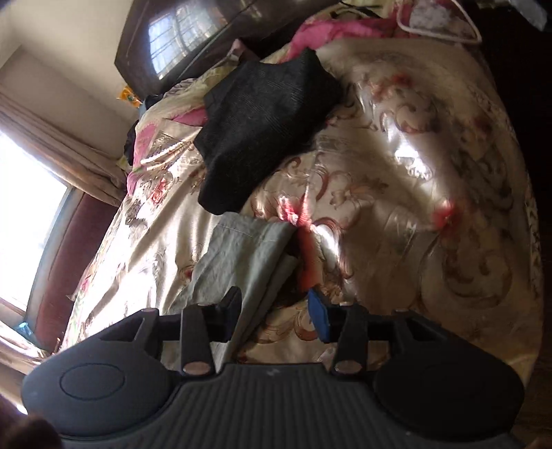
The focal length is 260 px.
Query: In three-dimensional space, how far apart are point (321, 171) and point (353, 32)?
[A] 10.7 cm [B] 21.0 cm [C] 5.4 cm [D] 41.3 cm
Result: B
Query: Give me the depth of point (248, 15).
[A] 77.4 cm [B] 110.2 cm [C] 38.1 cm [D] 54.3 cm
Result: D
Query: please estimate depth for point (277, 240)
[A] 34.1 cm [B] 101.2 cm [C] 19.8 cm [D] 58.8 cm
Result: C
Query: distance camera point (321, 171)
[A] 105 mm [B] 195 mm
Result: B
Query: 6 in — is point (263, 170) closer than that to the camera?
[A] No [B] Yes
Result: A
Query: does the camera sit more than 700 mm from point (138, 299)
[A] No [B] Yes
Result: A
